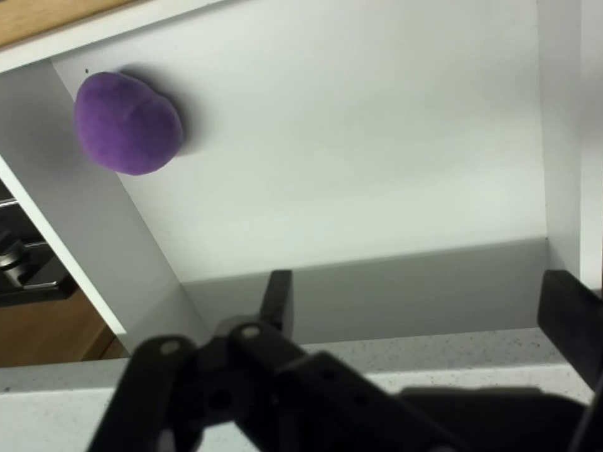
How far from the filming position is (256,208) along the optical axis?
16.77 inches

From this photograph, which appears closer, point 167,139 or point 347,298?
point 167,139

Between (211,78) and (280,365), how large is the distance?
0.308 metres

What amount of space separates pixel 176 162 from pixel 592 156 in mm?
318

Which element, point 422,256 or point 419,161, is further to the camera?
point 422,256

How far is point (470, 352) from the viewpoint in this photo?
0.898 ft

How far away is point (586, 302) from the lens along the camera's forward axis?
0.128 meters

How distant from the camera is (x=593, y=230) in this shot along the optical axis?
0.270m

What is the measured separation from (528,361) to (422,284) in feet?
0.575

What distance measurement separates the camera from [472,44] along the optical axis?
1.028 ft

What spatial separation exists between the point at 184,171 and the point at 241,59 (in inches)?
4.64

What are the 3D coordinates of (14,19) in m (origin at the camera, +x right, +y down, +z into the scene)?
(-0.142, -0.103, 0.237)

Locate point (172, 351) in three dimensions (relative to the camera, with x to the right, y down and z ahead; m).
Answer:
(-0.029, 0.029, 0.107)

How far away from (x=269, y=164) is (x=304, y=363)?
313 mm

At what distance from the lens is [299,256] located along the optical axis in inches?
17.63

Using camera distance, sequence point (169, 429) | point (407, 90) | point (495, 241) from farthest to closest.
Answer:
1. point (495, 241)
2. point (407, 90)
3. point (169, 429)

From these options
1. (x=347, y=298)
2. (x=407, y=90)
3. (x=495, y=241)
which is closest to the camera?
(x=407, y=90)

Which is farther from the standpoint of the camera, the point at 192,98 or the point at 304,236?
the point at 304,236

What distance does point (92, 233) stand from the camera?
398mm

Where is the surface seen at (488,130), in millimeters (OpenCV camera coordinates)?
(143, -72, 343)

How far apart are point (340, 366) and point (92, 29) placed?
0.236 metres

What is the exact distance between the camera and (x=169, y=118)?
1.163ft

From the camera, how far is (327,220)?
0.418 m
